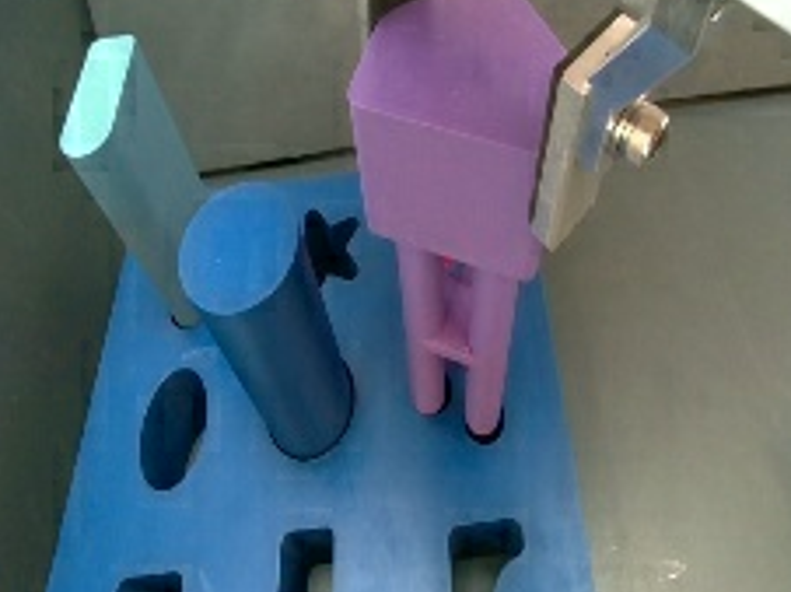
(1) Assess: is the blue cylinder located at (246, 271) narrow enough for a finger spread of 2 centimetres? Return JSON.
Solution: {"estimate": false}
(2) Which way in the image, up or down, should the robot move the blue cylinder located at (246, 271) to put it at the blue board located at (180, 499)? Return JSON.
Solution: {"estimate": "down"}
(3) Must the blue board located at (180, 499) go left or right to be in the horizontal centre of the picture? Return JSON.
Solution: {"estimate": "right"}
